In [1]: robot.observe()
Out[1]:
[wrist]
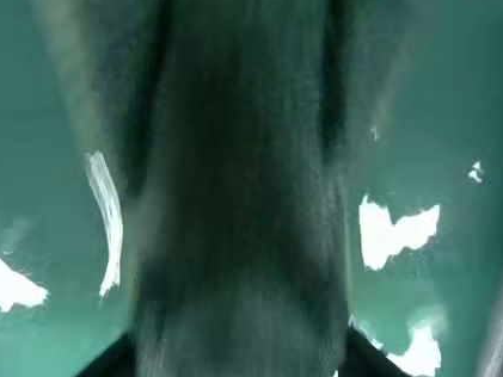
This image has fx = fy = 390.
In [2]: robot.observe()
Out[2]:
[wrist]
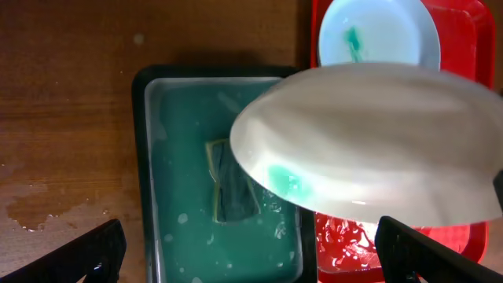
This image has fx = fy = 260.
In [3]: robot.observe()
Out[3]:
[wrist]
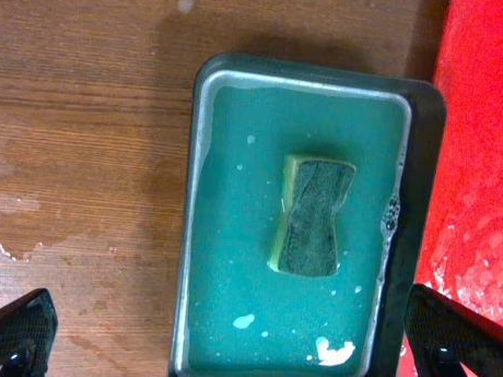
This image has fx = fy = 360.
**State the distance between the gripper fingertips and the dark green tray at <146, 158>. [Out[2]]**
21.9 centimetres.

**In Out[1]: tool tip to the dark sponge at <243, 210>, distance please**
3.6 centimetres.

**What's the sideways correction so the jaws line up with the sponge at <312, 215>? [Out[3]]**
Right by 6.3 centimetres.

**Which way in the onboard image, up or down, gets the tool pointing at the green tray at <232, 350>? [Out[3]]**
Down.

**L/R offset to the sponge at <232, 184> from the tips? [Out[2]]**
Left by 2.3 centimetres.

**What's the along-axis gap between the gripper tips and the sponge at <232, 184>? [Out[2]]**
17.2 centimetres.

